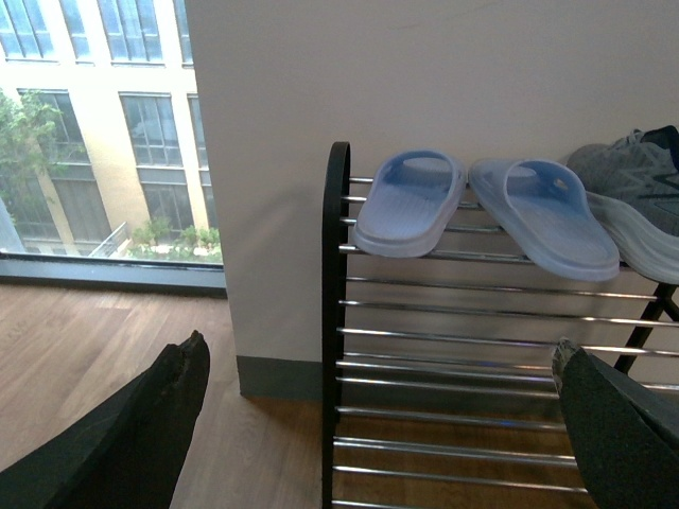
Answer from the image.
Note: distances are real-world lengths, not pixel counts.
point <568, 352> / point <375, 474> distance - 717 millimetres
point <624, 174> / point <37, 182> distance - 1235 millimetres
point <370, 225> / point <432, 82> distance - 222 millimetres
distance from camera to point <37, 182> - 1060 millimetres
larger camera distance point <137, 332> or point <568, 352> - point <137, 332>
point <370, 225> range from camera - 422 millimetres
